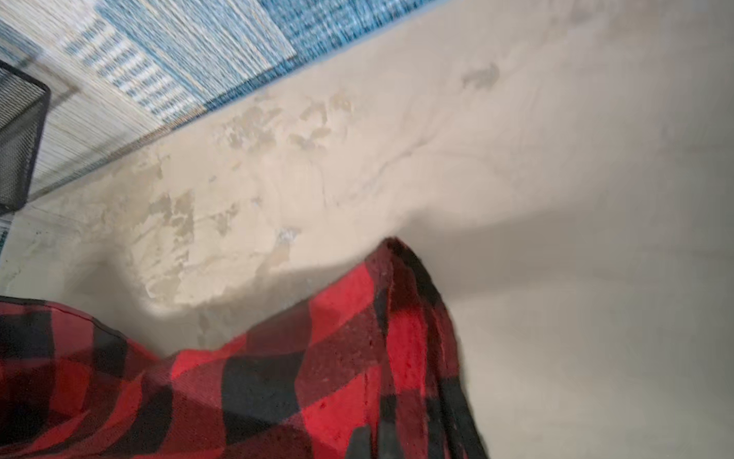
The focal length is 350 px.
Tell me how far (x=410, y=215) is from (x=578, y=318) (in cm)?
9.9

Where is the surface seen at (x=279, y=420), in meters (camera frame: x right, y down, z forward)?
(-0.049, 0.100, 0.190)

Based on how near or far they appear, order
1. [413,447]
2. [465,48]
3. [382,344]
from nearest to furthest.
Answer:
1. [413,447]
2. [382,344]
3. [465,48]

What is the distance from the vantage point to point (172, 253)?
1.037ft

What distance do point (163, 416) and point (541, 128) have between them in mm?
279

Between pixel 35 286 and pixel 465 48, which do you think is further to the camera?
pixel 35 286

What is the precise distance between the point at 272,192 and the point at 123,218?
21.8 cm

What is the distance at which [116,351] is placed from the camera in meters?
0.282

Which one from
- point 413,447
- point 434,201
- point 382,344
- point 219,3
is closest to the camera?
point 413,447

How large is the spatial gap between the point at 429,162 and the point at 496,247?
66 mm

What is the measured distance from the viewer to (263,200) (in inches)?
10.95

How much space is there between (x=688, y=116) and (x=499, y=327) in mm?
121

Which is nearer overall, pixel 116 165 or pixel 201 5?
pixel 201 5

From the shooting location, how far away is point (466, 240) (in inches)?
7.33

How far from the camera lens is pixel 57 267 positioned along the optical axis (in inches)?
16.89

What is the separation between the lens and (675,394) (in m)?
0.126

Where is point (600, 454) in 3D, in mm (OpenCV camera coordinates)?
(92, 83, 131)

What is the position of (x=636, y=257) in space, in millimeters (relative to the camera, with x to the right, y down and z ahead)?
(116, 12, 147)

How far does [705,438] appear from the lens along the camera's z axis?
0.119 m

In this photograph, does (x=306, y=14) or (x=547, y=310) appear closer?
(x=547, y=310)

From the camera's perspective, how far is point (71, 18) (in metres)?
0.316

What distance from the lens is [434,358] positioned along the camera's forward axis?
168 millimetres
